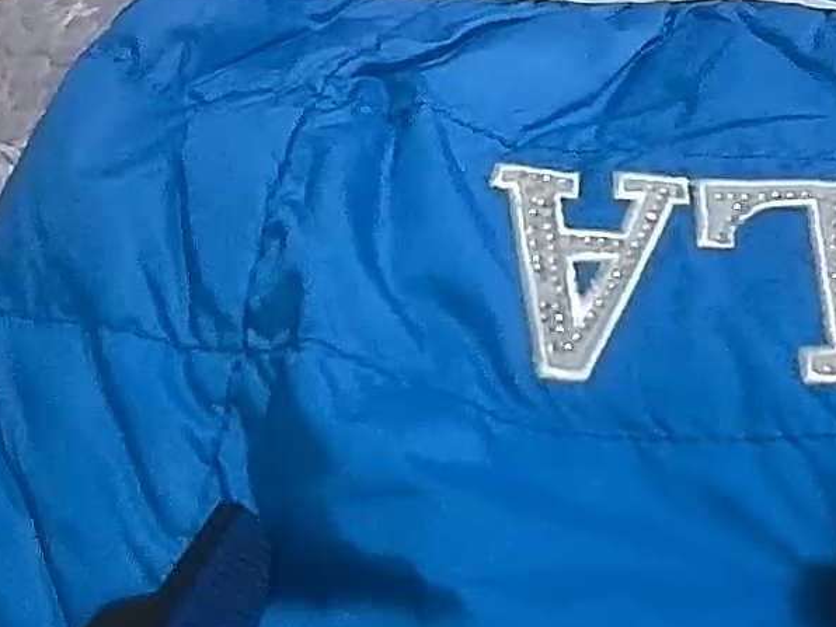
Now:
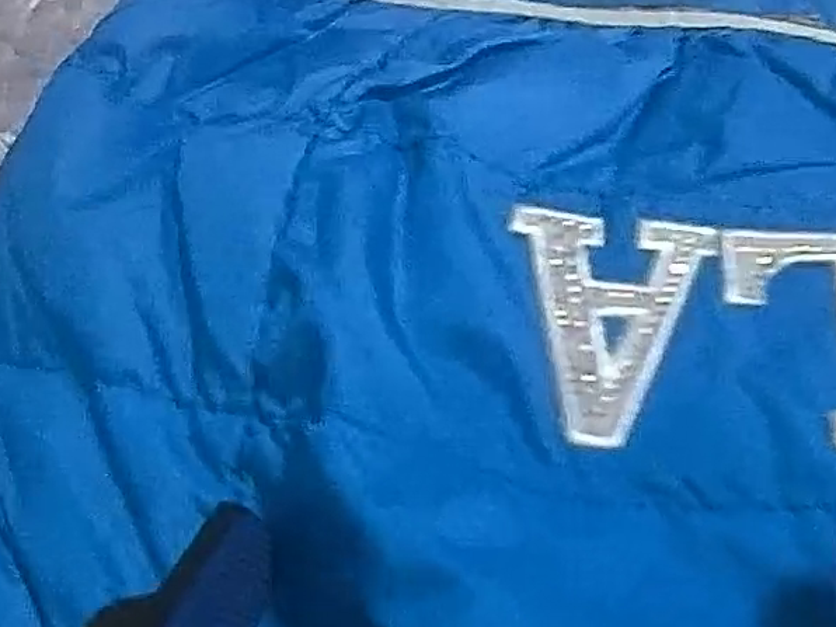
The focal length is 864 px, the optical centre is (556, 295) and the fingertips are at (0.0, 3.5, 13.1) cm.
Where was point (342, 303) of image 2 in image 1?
[328, 251]
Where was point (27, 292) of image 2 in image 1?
[44, 255]
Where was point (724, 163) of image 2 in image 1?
[703, 120]
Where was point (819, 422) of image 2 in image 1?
[788, 357]
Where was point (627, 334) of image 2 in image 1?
[599, 277]
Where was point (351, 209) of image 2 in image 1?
[339, 169]
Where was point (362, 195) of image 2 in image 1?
[351, 157]
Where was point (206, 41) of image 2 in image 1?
[216, 31]
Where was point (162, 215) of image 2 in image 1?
[167, 183]
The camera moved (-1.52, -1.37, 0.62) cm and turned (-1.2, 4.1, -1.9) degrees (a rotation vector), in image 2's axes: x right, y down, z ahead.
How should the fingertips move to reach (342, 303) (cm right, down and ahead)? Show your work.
Match in image 1: (328, 251)
Lens distortion: small
Without the rotation = (328, 251) rotated by (1.2, -4.1, 1.9) degrees = (262, 223)
Parallax in x = 262 − 342 = -80 px
Pixels from centre = 262 − 556 = -294 px
Depth = (focal length × move right − pixels from centre × move ahead) / parallax = (864 × (-1.52) − (-294) × 0.62) / (-80) = (-1313.28 − (-182.28)) / (-80) = -1131 / (-80) = 14.1 cm
Right of the camera = (x − centre x) × depth / focal length = (342 − 556) × 14.1 / 864 = -3.5 cm
Down from the camera = (y − centre y) × depth / focal length = (303 − 295) × 14.1 / 864 = 0.1 cm
From the fingertips = (right, down, depth) − fingertips = (-3.5, 0.1, 14.1) − (0.0, 3.5, 13.1) = (-3.5, -3.4, 1.0) cm
Between the fingers? no
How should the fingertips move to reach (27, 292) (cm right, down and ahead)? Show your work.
Match in image 1: (44, 255)
Lens distortion: too large to triangulate
Depth by eye ≈ 14.0 cm
Right of the camera ≈ -9.9 cm
Down from the camera ≈ -0.1 cm
From the fingertips = (right, down, depth) − fingertips = (-9.9, -0.1, 14.0) − (0.0, 3.5, 13.1) = (-9.9, -3.6, 0.9) cm
Between the fingers? no
